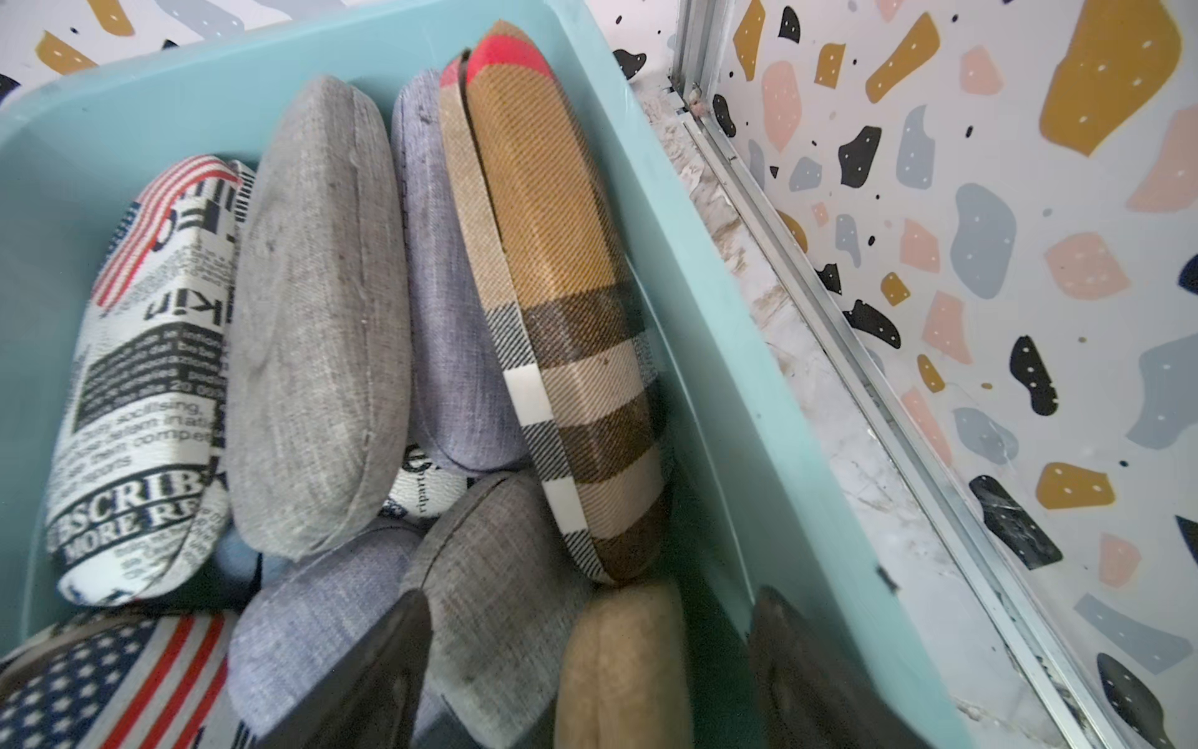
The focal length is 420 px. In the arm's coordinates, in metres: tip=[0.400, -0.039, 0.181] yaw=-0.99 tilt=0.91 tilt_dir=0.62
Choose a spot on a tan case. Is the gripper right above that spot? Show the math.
Tan case: at (624, 662)
Spot straight below the gripper: (596, 607)
Offset right in the picture ≈ 0.007 m
Offset up in the picture ≈ -0.012 m
Picture right, in the arm's axes = (cos(yaw), sin(yaw)) = (cos(-0.99), sin(-0.99)) = (0.549, -0.836)
Picture up, in the arm's axes = (-sin(yaw), cos(yaw)) = (0.836, 0.549)
Move = offset right * picture right + offset up * picture up = 0.007 * (0.549, -0.836) + (-0.012) * (0.836, 0.549) = (-0.006, -0.012) m
Goal = tip + move = (0.400, -0.039) + (-0.006, -0.012) = (0.394, -0.051) m
Distance to move = sqrt((-0.006)^2 + (-0.012)^2) = 0.013 m
Lined up (within 0.02 m)? 0.013 < 0.02, so yes
